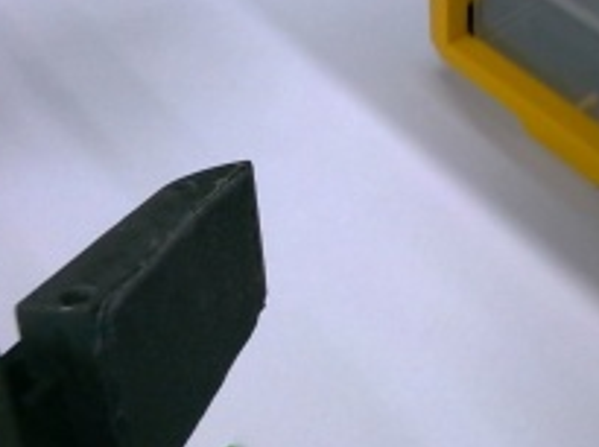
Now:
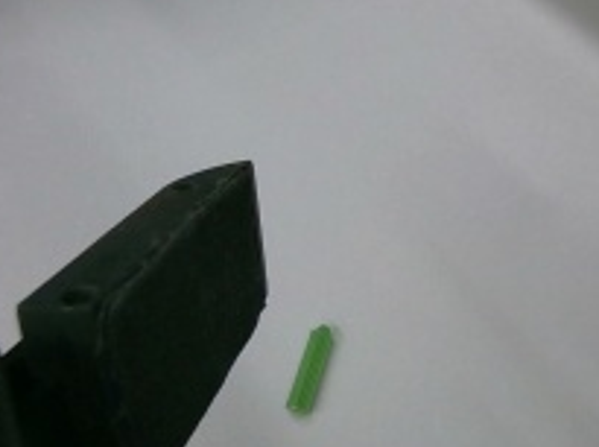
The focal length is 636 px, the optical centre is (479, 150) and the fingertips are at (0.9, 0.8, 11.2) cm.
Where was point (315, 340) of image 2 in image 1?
out of view
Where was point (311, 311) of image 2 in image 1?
[221, 435]
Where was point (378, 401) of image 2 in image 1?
out of view
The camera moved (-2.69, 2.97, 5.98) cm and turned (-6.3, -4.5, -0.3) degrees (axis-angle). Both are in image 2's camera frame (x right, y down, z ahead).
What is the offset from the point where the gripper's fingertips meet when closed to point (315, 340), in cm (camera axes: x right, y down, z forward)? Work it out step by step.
In image 1: out of view, so can't triangulate
Depth ≈ 19.0 cm
Right of the camera = (x - centre x) · depth / focal length = (315 - 479) · 19.0 / 636 = -4.9 cm
Down from the camera = (y - centre y) · depth / focal length = (340 - 150) · 19.0 / 636 = 5.7 cm
Offset = (right, down, depth) - fingertips = (-4.9, 5.7, 19.0) - (0.9, 0.8, 11.2) = (-5.8, 4.9, 7.8) cm
If I closed now, would that point be between the fingertips? no
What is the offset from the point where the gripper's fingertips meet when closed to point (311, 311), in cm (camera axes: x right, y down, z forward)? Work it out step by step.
In image 1: (221, 435)
Lens distortion: small, but the point shifts too little to triangulate reliably
Depth ≈ 20.0 cm
Right of the camera = (x - centre x) · depth / focal length = (311 - 479) · 20.0 / 636 = -5.3 cm
Down from the camera = (y - centre y) · depth / focal length = (311 - 150) · 20.0 / 636 = 5.1 cm
Offset = (right, down, depth) - fingertips = (-5.3, 5.1, 20.0) - (0.9, 0.8, 11.2) = (-6.2, 4.3, 8.8) cm
If I closed now, would that point be between the fingertips? no
